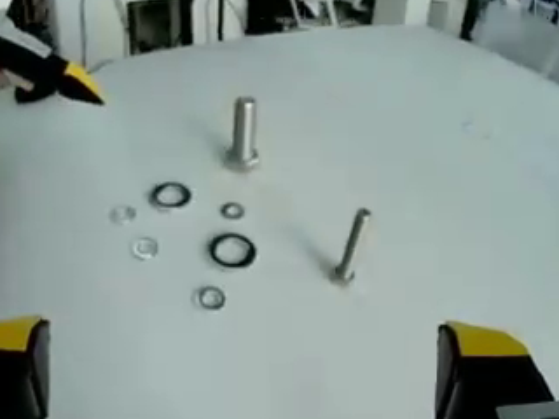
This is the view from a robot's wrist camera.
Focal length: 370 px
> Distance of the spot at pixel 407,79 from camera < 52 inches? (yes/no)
yes
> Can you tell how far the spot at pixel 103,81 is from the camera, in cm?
around 47.4 centimeters
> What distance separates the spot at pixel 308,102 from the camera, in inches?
around 18.3 inches
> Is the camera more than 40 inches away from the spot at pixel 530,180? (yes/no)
no
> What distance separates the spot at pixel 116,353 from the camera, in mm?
around 189 millimeters
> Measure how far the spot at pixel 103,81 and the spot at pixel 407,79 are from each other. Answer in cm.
around 49.0 centimeters
